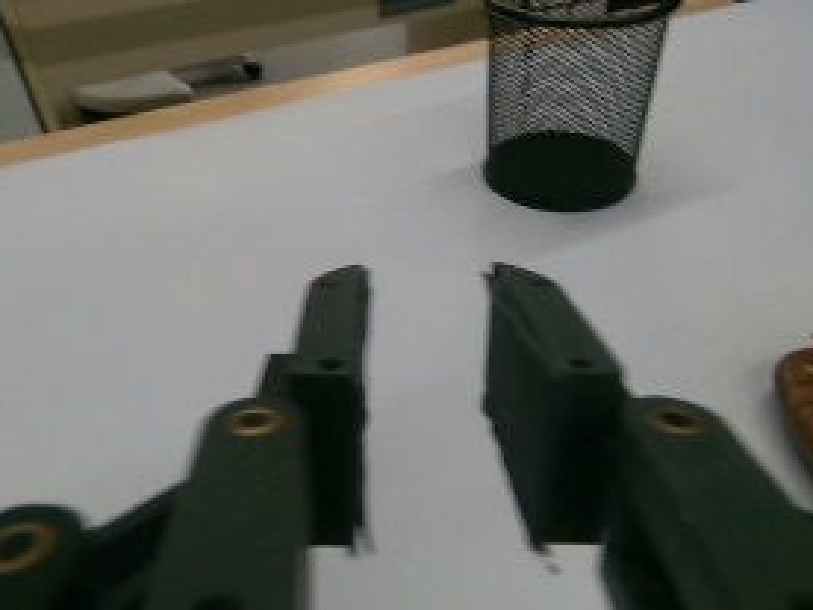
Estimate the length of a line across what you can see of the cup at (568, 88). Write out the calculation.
Real size ≈ 7.4 cm
Edges: (490, 88), (649, 88)
Apparent size = 649 - 490 = 159 px
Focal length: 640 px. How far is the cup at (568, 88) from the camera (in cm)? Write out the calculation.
Distance = focal length × real size / apparent size = 640 × 7.4 / 159 = 29.8 cm
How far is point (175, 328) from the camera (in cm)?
27.7
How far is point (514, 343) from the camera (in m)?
0.09
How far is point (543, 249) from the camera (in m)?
0.31
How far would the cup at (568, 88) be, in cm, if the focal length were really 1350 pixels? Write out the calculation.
Distance = focal length × real size / apparent size = 1350 × 7.4 / 159 = 62.8 cm
